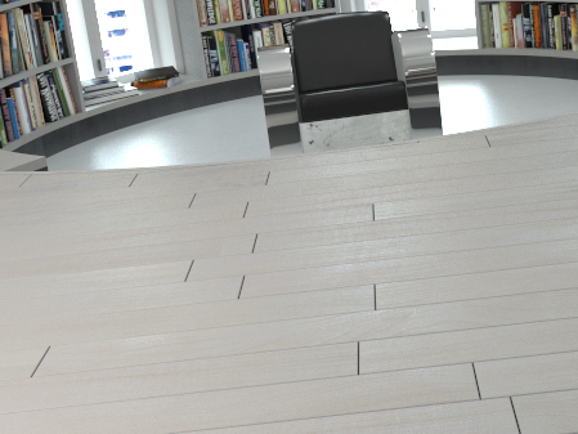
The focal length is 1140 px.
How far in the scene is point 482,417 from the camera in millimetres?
1716

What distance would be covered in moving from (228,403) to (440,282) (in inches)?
22.0

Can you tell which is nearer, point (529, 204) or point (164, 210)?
point (529, 204)

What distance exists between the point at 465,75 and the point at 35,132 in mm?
2739

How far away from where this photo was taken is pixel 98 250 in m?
2.72

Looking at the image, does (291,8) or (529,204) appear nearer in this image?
(529,204)

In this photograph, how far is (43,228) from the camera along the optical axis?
2.94 metres

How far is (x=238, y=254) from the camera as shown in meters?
2.56

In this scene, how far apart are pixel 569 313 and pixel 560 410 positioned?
35cm

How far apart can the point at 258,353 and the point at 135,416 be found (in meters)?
0.26

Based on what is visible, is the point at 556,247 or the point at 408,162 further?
the point at 408,162

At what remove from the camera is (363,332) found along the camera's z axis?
2.07m

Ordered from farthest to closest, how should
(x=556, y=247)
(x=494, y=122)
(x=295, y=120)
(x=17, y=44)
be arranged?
1. (x=17, y=44)
2. (x=494, y=122)
3. (x=295, y=120)
4. (x=556, y=247)

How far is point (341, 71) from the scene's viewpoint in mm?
5675

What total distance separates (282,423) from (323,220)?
964 mm

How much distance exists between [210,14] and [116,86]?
771mm

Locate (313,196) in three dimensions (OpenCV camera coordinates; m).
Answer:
(0.06, -0.05, 2.90)

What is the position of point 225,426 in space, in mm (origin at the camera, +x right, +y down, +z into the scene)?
(-96, 324, 1811)

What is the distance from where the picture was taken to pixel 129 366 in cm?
208

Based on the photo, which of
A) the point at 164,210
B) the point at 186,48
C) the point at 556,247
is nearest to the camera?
the point at 556,247

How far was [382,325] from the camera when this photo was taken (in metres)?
2.09

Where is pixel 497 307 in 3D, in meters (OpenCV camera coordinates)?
(0.38, 0.17, 2.09)

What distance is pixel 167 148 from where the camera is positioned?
650cm
